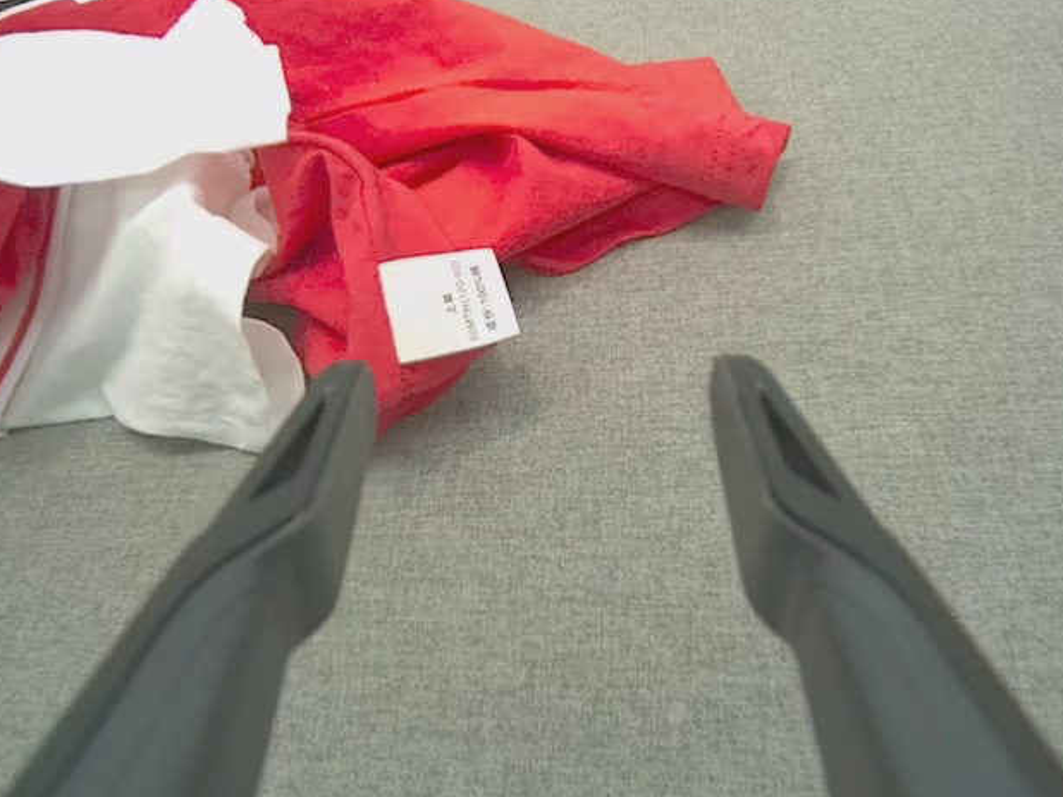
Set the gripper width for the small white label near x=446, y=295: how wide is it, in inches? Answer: Looks like 1.2 inches.
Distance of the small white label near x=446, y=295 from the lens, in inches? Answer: Close to 8.7 inches.
